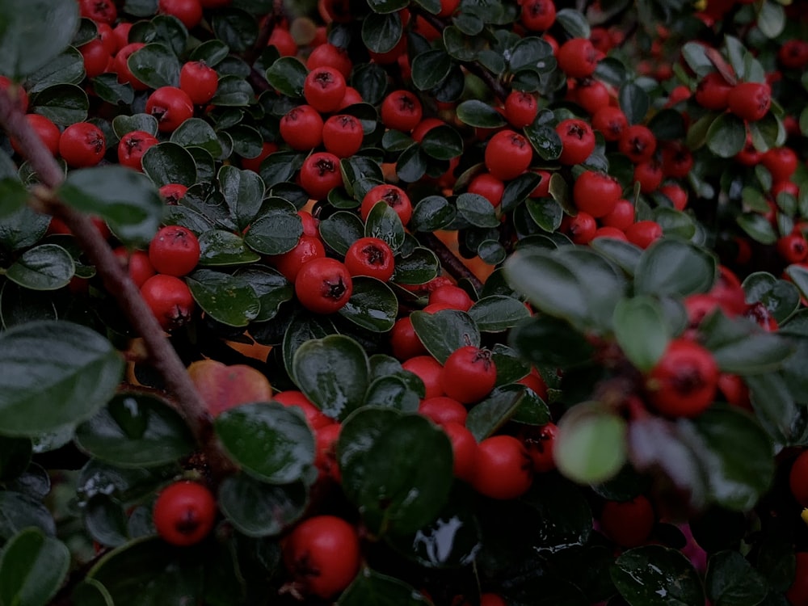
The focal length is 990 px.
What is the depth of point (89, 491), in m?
0.095
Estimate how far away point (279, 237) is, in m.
0.115
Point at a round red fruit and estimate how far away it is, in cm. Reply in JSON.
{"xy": [322, 556], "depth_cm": 8.6}
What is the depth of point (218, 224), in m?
0.118
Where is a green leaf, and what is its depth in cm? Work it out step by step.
Location: (136, 432)
Edge pixels: (76, 431), (192, 436)
Apparent span = √((192 - 76)² + (436 - 431)²) = 116 px
Real span ≈ 1.1 cm
Depth = focal length × real span / apparent span = 990 × 1.1 / 116 = 9.4 cm
